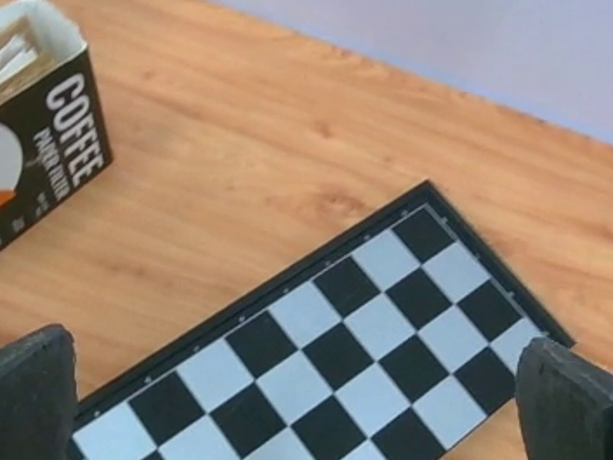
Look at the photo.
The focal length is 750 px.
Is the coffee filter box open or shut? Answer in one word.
Open
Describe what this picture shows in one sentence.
A black and white checkered board lies on a wooden surface near a dark box of coffee paper filters, with two dark gripper fingers at the bottom edges.
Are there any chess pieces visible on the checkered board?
No, none are visible.
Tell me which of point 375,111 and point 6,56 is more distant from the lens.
Point 375,111 is further.
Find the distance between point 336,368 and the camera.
0.48 m, roughly.
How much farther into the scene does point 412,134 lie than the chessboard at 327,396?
0.15 m.
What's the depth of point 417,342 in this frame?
0.49 m, roughly.
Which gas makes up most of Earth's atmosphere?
Nitrogen
